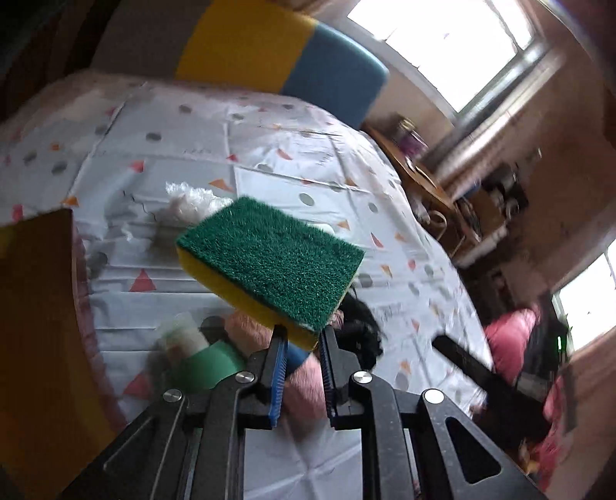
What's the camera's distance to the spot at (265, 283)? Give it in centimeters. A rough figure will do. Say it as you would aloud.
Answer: Twelve centimetres.
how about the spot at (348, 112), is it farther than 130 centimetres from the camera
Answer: No.
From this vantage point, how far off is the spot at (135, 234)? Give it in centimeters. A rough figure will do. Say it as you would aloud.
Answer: Twenty centimetres.
